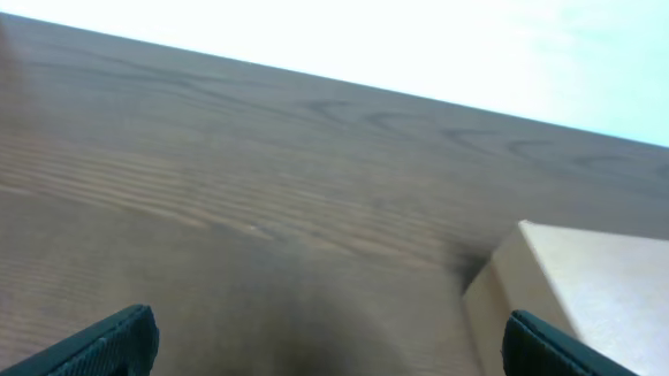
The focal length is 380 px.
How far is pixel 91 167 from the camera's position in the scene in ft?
1.187

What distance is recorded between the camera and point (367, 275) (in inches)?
12.83

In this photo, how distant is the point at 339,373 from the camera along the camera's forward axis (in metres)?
0.259

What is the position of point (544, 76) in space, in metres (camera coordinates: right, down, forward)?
(0.308, -0.164, 0.555)

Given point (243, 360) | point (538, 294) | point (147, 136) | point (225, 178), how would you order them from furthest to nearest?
point (147, 136), point (225, 178), point (243, 360), point (538, 294)

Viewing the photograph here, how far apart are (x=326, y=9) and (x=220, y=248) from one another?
372 millimetres

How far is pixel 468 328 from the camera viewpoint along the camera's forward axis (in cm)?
30.5

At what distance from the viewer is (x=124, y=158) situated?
1.246 ft

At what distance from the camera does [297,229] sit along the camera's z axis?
351 mm

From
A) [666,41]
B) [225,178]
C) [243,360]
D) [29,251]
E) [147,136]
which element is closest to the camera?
[243,360]

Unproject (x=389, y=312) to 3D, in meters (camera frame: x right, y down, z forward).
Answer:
(0.045, 0.101, 0.303)

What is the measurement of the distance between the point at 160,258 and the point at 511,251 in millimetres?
268

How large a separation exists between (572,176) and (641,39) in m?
0.206

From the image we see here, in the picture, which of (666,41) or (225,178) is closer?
(225,178)

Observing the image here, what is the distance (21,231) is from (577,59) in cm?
68.0

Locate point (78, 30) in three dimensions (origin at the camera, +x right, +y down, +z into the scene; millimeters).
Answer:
(-395, -244, 570)

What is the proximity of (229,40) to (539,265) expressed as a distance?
51.4cm

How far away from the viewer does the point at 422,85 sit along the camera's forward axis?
0.580 m

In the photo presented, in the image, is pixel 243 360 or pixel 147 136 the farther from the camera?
pixel 147 136

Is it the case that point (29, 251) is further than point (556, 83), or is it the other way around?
point (556, 83)

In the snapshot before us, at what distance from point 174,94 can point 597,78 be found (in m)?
0.595

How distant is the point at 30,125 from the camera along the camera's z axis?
391 millimetres

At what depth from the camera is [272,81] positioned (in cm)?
55.7
